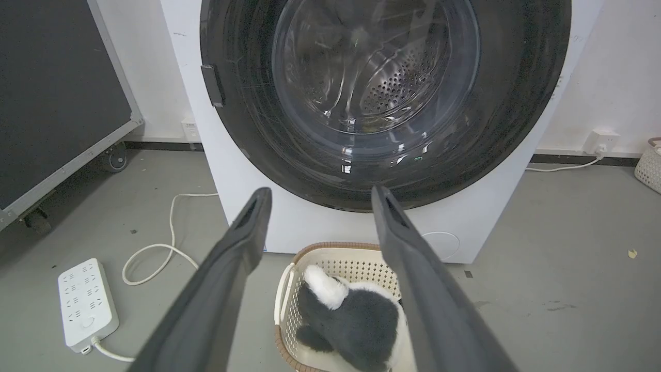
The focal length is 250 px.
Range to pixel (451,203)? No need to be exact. 51 cm
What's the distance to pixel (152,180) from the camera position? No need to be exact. 99 cm
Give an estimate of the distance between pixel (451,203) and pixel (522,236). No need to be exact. 41 cm
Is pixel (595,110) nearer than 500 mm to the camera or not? no
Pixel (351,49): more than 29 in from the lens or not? no
